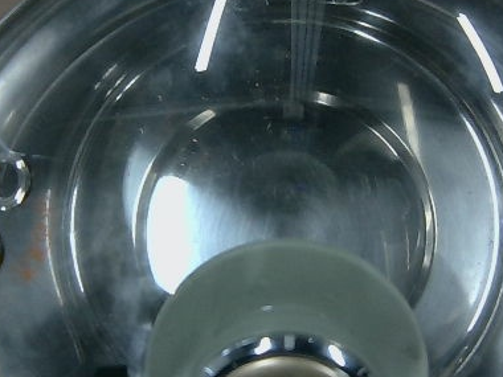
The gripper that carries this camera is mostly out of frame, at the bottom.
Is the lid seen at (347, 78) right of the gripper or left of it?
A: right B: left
A
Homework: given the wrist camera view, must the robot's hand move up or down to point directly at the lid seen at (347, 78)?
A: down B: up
B
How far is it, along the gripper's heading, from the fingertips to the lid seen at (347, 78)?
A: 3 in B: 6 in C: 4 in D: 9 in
C
